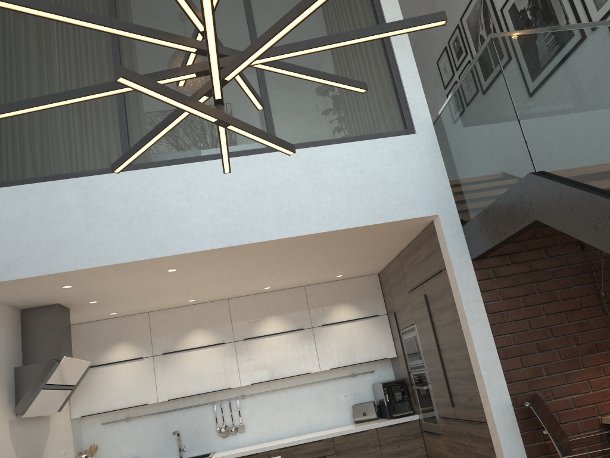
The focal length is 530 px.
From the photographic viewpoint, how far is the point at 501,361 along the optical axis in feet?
12.5

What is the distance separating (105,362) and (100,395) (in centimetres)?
33

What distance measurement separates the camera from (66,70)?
166 inches

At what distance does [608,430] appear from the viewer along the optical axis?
3.69m

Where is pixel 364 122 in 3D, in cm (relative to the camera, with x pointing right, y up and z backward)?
(49, 87, -432)

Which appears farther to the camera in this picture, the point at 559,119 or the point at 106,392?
the point at 106,392

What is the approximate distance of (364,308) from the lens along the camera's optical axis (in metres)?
5.93

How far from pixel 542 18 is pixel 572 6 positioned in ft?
1.34

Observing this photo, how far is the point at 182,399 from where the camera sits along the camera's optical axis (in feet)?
18.9

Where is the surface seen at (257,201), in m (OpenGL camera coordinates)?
(-0.36, 0.21, -3.99)

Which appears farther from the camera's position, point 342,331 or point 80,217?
point 342,331

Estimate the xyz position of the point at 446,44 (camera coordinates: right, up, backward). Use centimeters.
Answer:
(174, 227, -651)

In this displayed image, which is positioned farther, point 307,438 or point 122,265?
point 307,438

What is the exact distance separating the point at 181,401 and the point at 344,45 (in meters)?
5.21

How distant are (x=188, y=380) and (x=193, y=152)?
8.62 feet

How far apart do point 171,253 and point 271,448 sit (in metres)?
2.46

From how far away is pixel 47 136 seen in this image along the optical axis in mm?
4036

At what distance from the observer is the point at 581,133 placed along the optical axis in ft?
8.72

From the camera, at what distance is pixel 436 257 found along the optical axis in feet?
14.0

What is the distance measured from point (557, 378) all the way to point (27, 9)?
3915 mm

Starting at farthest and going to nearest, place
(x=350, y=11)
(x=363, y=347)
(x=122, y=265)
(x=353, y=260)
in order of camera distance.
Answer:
(x=363, y=347), (x=353, y=260), (x=350, y=11), (x=122, y=265)

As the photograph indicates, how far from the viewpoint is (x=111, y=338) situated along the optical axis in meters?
5.59

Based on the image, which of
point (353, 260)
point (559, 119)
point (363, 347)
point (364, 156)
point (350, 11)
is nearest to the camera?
point (559, 119)
